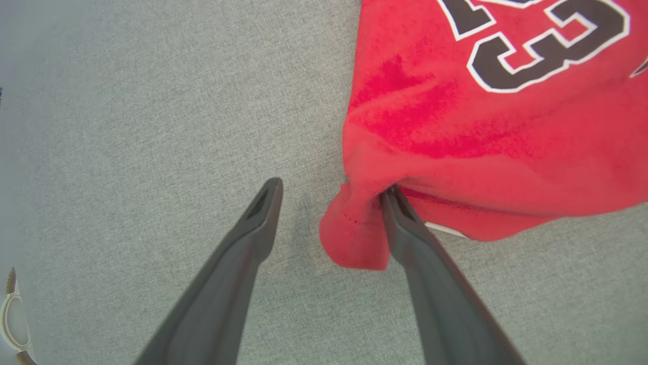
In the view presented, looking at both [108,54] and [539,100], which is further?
[108,54]

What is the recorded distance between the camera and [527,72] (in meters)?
0.137

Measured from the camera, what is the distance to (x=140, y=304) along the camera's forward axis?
179mm

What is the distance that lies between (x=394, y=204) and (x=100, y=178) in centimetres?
23.0

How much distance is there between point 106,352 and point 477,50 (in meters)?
0.344

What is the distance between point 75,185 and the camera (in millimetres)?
198

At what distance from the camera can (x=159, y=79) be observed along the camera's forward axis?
0.629 ft

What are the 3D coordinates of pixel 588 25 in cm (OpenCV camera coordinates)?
(15.3, -8.6, 13.1)

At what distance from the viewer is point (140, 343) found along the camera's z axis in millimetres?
178

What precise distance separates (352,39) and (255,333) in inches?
8.36

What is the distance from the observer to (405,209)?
8.6 centimetres

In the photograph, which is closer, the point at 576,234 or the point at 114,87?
the point at 576,234

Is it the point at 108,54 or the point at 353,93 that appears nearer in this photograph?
the point at 353,93

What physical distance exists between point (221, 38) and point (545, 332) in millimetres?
300

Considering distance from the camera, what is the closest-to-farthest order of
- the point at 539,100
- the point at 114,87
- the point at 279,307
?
the point at 539,100, the point at 279,307, the point at 114,87

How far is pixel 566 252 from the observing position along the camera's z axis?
0.143 m

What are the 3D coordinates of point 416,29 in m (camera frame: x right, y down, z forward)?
(0.058, -0.090, 0.151)

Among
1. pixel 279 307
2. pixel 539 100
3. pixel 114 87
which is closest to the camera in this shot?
pixel 539 100

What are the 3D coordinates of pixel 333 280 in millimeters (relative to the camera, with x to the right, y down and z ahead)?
(7, 69, 159)

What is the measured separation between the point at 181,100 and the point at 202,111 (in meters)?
0.021

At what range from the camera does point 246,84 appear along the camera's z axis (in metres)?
0.177

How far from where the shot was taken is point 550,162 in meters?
0.131

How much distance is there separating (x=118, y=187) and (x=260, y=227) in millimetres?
180
